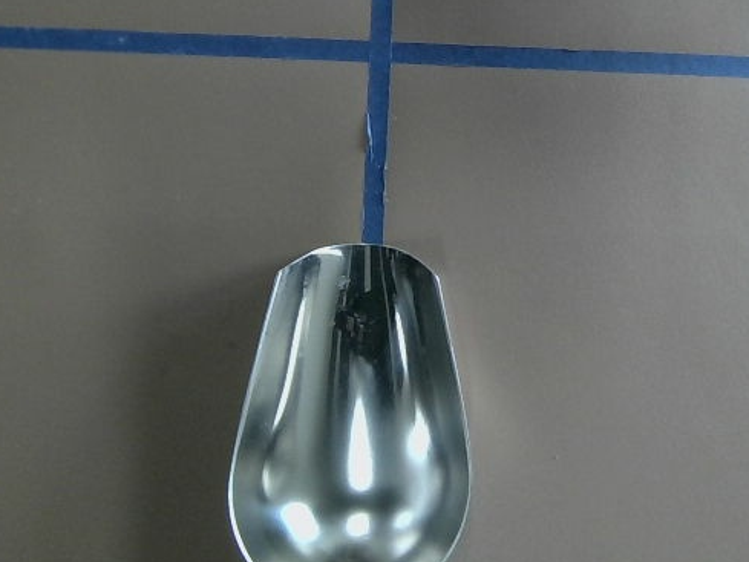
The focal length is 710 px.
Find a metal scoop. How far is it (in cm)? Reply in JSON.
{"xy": [349, 480], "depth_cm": 30.2}
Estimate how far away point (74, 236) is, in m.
0.323
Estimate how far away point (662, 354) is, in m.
0.332
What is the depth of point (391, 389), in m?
0.309
